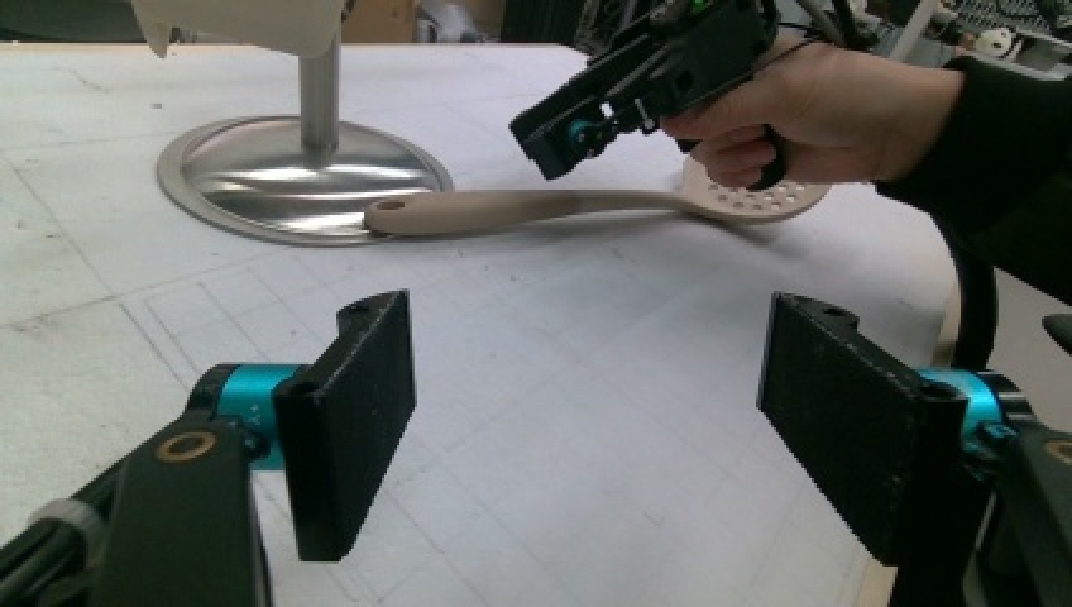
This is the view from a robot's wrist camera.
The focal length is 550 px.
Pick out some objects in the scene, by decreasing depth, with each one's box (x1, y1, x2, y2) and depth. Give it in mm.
1. round silver metal stand: [157, 35, 453, 245], 289 mm
2. beige slotted spoon: [364, 159, 829, 235], 269 mm

